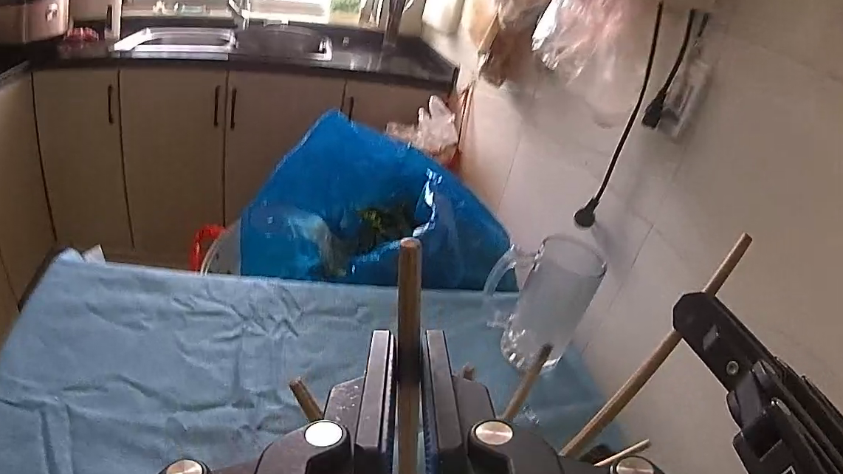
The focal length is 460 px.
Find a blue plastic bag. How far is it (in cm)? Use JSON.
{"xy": [303, 227], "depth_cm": 76.2}
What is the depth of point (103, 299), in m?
0.448
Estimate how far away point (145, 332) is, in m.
0.432
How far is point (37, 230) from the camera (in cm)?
123.8
